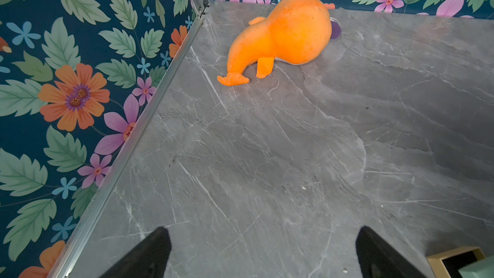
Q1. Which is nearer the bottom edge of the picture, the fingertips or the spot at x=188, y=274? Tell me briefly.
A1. The spot at x=188, y=274 is nearer the bottom of the picture than the fingertips.

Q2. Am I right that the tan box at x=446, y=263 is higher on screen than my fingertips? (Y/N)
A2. N.

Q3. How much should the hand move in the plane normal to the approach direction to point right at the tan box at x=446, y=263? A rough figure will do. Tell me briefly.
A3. Adjust 0.21 m to the right and 0.14 m down.

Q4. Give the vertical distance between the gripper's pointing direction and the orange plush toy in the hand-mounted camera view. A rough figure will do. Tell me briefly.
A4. About 0.07 m up.

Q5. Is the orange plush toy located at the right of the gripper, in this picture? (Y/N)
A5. Y

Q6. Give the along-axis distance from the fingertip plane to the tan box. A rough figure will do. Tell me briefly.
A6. Looks like 0.07 m.

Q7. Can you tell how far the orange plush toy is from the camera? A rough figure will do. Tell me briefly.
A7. Approximately 0.33 m.

